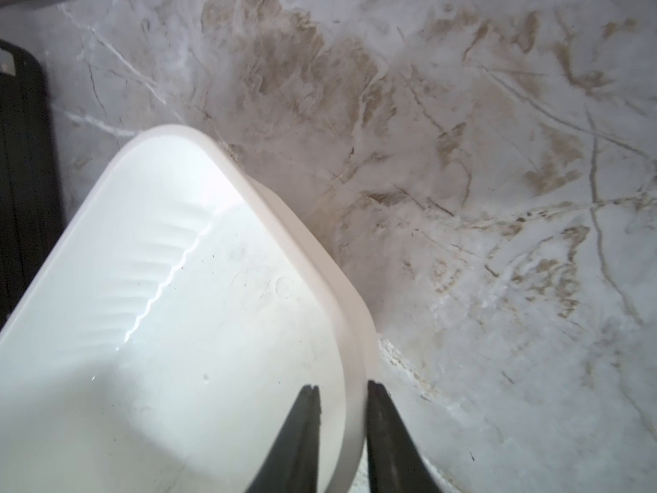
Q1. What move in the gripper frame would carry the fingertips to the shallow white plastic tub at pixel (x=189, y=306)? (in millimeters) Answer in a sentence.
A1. Shift 98 millimeters to the left, 29 millimeters down and 79 millimeters forward.

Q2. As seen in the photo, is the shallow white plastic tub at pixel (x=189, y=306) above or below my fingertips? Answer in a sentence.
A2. The shallow white plastic tub at pixel (x=189, y=306) appears above the fingertips in the photo.

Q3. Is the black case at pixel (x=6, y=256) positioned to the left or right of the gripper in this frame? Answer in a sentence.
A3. Relative to my fingers, the black case is on my left.

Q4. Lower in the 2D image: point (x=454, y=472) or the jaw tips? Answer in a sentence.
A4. In the 2D image, point (x=454, y=472) appears lower than the jaw tips.

